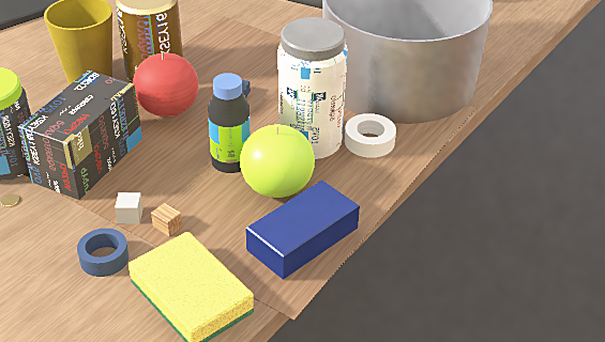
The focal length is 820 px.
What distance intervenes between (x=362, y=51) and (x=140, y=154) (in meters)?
0.276

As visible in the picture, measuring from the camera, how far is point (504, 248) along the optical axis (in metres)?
2.052

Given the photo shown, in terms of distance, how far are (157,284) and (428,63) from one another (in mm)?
395

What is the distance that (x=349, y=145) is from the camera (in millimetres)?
935

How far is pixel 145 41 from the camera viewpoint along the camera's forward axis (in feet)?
3.208

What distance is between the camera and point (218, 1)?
1197mm

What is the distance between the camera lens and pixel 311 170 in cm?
85.3

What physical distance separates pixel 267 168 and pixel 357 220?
0.105 m

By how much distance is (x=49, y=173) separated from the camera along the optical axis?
86.1cm

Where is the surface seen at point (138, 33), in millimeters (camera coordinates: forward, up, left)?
(972, 163, 194)

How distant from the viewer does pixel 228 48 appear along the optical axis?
1.099 metres

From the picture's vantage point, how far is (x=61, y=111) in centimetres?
85.6

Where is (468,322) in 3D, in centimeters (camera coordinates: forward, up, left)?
(187.2, -34.3, -37.5)
